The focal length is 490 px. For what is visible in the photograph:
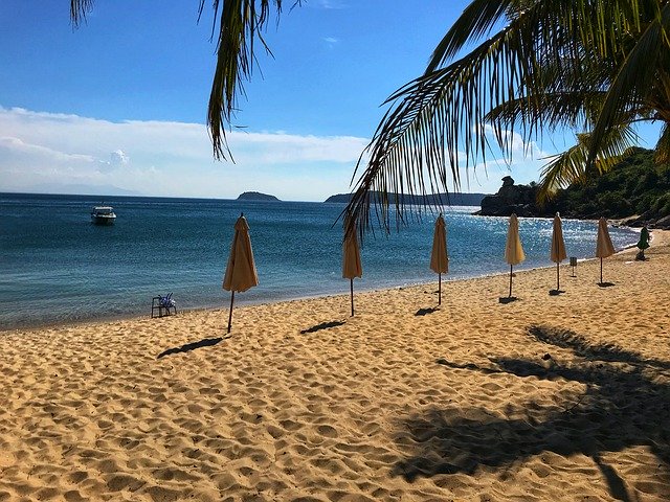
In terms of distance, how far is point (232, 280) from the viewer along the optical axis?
30.0 ft

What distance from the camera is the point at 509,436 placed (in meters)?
4.14

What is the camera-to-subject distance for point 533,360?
6.62 meters

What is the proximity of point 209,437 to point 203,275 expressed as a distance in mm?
20881

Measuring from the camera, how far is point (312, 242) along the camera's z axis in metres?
49.7

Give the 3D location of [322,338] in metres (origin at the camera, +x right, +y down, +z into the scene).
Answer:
(-0.21, 1.50, 8.48)

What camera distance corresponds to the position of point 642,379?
5.55 m

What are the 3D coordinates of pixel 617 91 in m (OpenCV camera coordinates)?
(1.66, -0.94, 2.90)

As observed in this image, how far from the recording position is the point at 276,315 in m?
12.3

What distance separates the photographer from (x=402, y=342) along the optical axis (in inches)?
314

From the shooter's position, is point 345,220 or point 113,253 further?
point 113,253

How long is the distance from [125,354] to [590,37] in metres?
7.28

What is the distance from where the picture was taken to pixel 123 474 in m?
3.74

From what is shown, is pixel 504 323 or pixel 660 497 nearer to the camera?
pixel 660 497

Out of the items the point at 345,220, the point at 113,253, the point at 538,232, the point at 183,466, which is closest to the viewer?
the point at 345,220

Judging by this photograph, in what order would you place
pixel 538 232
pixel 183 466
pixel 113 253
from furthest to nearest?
pixel 538 232, pixel 113 253, pixel 183 466

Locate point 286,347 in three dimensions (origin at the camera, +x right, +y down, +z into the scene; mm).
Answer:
(-758, 1508, 7688)

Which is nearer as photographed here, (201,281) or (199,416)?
(199,416)

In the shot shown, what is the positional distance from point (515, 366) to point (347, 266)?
5240 millimetres

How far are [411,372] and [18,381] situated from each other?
5.01 m

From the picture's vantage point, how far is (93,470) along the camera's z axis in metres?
3.85

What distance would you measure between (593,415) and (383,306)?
884cm

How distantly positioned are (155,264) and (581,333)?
2568cm
